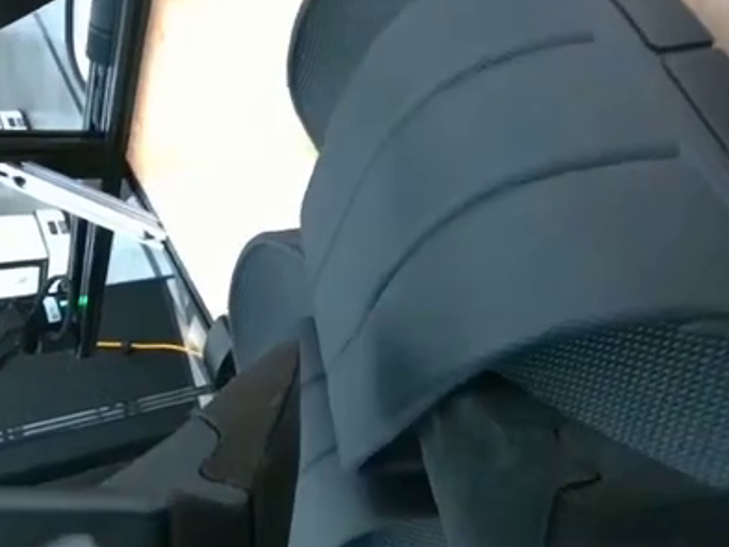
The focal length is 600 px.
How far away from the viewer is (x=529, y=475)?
0.07 metres

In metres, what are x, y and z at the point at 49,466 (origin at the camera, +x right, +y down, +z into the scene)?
(-1.068, 0.657, 1.935)

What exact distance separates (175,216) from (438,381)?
39.9cm

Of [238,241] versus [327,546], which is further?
[238,241]

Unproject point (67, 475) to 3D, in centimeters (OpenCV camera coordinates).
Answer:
(-101.8, 69.6, 196.6)

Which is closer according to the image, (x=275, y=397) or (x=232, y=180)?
(x=275, y=397)

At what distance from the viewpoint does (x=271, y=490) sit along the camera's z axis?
7.0 centimetres

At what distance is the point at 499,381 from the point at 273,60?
11.24 inches

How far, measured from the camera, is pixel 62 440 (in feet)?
6.51

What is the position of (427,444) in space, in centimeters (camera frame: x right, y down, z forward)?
(1.0, 2.7, 9.9)

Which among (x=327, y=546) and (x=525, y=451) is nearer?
(x=525, y=451)

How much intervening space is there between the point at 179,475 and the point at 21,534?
1.00 inches

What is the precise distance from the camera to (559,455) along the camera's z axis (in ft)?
0.22

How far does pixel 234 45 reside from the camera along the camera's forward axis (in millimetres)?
357

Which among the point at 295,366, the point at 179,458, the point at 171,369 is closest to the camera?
the point at 179,458

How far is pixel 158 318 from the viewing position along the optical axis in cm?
233.4

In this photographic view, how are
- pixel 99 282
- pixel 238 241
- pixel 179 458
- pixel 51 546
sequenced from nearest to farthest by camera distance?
pixel 51 546, pixel 179 458, pixel 238 241, pixel 99 282

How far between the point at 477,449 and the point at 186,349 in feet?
7.65

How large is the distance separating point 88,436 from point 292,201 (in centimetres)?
202.9

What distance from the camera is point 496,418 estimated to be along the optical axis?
0.249 ft

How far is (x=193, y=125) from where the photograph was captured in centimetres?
41.3

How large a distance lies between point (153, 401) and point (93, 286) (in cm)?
170.5

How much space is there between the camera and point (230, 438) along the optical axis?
6.7 centimetres
